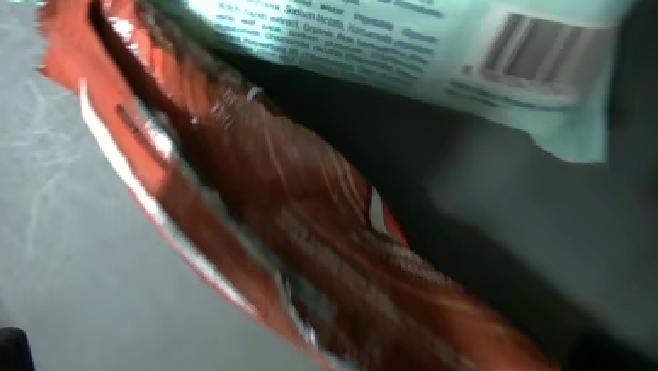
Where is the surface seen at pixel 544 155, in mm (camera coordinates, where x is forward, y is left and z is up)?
(132, -50, 7)

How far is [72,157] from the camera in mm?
135

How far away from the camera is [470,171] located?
13.4cm

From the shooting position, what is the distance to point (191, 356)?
15.7 cm

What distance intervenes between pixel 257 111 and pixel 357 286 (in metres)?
0.042

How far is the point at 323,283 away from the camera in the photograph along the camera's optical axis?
113 mm

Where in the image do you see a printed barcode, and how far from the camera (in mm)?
[538, 46], 97 mm

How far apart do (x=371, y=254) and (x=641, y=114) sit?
0.225 feet

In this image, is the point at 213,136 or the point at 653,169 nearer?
the point at 213,136

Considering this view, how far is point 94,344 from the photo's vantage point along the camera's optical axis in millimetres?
158

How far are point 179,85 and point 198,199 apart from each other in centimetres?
2.2

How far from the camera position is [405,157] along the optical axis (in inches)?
5.25

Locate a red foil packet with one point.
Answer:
[308, 234]

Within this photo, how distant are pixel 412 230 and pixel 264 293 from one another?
4.9 centimetres

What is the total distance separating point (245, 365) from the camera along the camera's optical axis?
15.7cm

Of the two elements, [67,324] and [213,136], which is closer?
[213,136]

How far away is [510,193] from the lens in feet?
0.444

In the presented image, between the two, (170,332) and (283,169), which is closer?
(283,169)

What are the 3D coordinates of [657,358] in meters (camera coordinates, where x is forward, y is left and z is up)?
(0.150, -0.085, -0.045)
